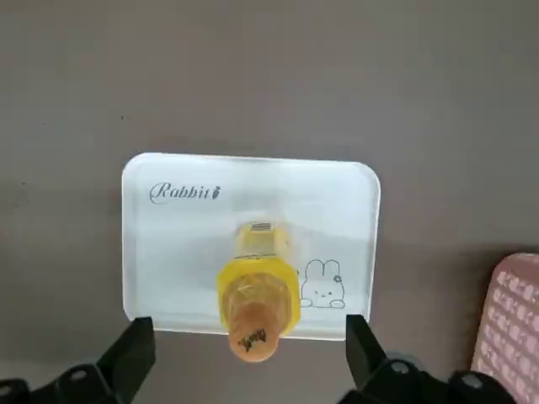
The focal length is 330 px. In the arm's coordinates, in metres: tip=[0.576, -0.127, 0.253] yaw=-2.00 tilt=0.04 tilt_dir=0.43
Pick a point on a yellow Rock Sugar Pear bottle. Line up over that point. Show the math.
Yellow Rock Sugar Pear bottle: pixel (254, 290)
Going straight down, the gripper lands at: (260, 274)
Offset right in the picture ≈ -0.004 m
Offset up in the picture ≈ -0.007 m
Picture right, in the arm's axes = (cos(yaw), sin(yaw)) = (cos(-2.00), sin(-2.00)) = (-0.416, -0.909)
Picture up, in the arm's axes = (-sin(yaw), cos(yaw)) = (0.909, -0.416)
Move = offset right × picture right + offset up × picture up = -0.004 × (-0.416, -0.909) + (-0.007) × (0.909, -0.416) = (-0.005, 0.007) m
Goal = tip + move = (0.576, -0.127) + (-0.005, 0.007) = (0.571, -0.120) m
Length of the move = √((-0.005)² + 0.007²) = 0.009 m
Already lined up (within 0.02 m)? 0.009 < 0.02, so yes
